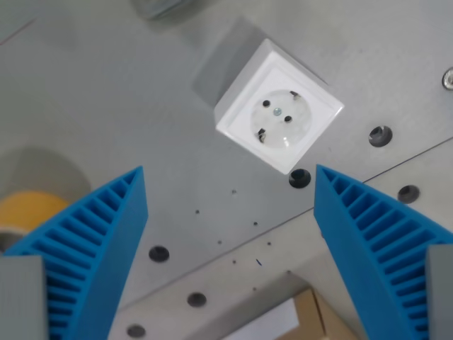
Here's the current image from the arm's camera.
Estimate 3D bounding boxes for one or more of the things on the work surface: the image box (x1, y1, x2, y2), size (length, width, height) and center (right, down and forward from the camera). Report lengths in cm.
- white power socket: [214, 39, 344, 174], [6.2, 6.2, 5.1], [3.3, -4.6, 29.9] cm

